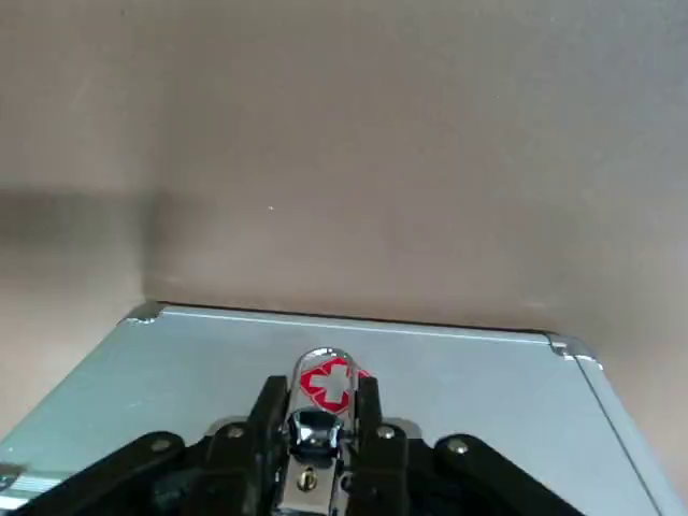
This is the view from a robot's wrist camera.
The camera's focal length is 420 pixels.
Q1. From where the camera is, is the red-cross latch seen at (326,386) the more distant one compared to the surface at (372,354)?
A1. no

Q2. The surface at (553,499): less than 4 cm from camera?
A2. no

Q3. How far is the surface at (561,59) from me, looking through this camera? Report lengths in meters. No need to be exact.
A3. ~0.16 m

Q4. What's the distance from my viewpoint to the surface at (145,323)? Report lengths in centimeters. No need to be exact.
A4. ~22 cm

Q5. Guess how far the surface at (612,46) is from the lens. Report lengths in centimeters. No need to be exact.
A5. ~16 cm

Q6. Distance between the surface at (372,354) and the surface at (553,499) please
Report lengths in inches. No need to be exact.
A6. ~5 in

